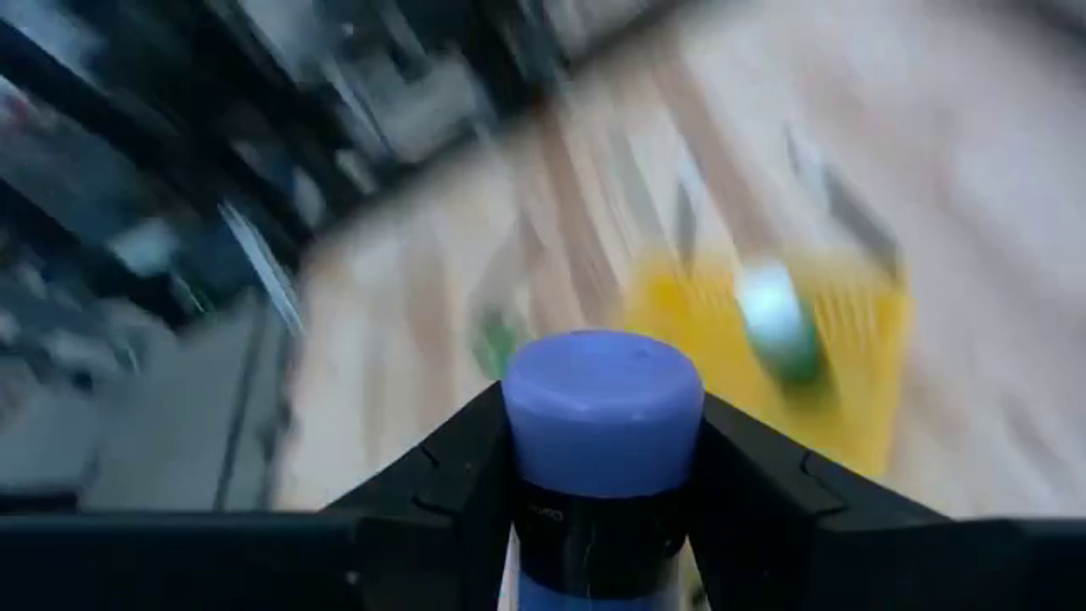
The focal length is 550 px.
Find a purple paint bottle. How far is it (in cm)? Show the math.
Pixel: (601, 387)
Endpoints: (518, 470), (689, 470)
Size in the image = 689 - 518 = 171 px
Actual size ≈ 2.6 cm
Depth = focal length × actual size / size in the image = 550 × 2.6 / 171 = 8.4 cm
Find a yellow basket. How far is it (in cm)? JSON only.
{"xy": [835, 418], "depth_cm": 31.5}
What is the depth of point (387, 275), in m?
0.643
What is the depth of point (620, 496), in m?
0.078
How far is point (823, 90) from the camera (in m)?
0.438
